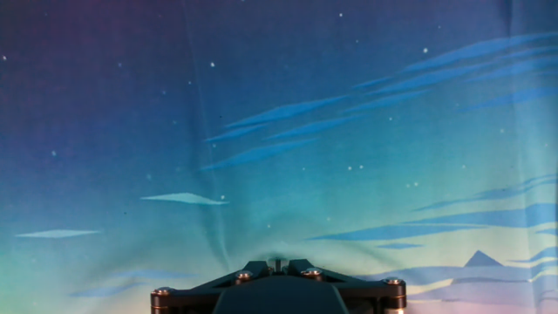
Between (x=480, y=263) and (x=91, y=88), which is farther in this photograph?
(x=480, y=263)

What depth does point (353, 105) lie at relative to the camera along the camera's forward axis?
0.278m

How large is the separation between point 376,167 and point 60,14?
0.240 meters

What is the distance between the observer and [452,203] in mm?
293

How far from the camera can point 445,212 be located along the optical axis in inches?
11.56

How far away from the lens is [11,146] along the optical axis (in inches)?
10.85

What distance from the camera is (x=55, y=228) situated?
11.28 inches

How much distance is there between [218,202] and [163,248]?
5.3cm

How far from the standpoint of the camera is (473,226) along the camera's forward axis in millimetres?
296

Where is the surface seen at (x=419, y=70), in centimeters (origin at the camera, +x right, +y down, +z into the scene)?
(9.6, -6.4, 27.5)

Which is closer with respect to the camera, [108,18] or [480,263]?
[108,18]

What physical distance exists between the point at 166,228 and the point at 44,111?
0.383 ft

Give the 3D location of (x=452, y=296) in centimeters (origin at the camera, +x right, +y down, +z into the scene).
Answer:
(13.1, 10.3, 30.5)

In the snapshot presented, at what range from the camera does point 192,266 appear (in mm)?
294

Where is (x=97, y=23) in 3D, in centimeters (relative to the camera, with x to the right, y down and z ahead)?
(-12.3, -9.3, 26.3)

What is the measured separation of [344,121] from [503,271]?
0.170 meters

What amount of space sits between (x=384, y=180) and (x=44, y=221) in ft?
0.817

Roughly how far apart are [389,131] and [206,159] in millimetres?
133

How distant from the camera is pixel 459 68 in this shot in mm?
275

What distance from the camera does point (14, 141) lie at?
0.275 metres

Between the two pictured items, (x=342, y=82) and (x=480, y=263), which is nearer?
(x=342, y=82)
